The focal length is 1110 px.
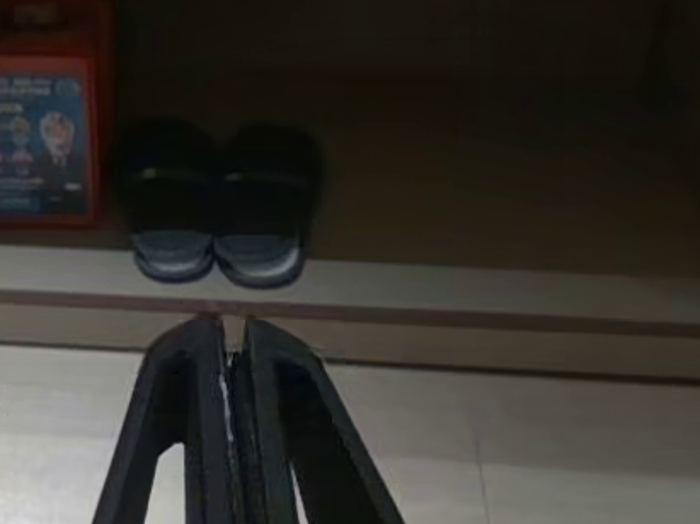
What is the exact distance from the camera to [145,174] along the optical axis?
3.847ft

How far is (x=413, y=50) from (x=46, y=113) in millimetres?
554

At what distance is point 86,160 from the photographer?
1106 mm

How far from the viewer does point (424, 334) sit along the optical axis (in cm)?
111.6

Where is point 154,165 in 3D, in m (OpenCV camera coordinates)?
(-0.210, -0.104, 1.186)

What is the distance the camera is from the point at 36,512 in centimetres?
92.9

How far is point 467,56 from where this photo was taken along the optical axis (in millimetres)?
1483

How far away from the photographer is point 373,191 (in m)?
1.259

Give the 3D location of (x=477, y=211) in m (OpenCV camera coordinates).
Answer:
(0.129, -0.052, 1.246)

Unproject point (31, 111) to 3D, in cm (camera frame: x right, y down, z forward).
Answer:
(-31.1, -15.0, 107.2)

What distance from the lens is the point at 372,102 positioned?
140.1cm

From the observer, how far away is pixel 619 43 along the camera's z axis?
148.0cm

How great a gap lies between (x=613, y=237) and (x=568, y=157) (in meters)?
0.147

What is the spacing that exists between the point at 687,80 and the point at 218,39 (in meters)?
0.550

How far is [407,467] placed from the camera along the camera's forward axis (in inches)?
40.61
